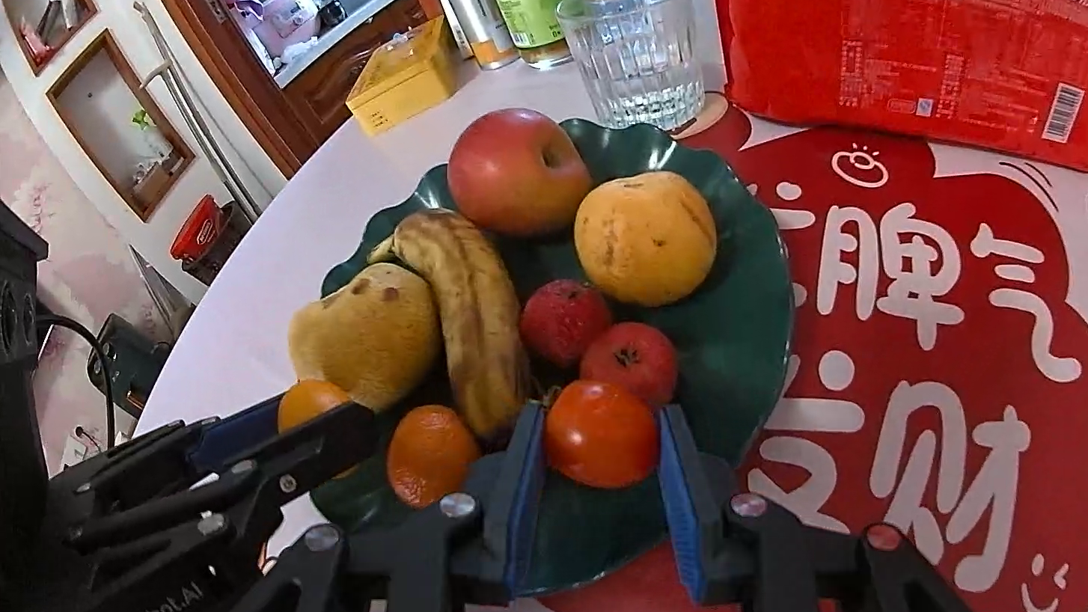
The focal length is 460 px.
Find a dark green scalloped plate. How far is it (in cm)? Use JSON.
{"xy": [729, 332], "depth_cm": 16.4}
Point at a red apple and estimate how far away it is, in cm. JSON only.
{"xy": [517, 173], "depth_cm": 19.3}
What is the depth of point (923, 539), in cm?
11.3
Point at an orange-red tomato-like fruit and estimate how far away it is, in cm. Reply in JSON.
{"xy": [600, 433], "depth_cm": 11.1}
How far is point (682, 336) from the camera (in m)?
0.17
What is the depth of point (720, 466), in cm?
9.6
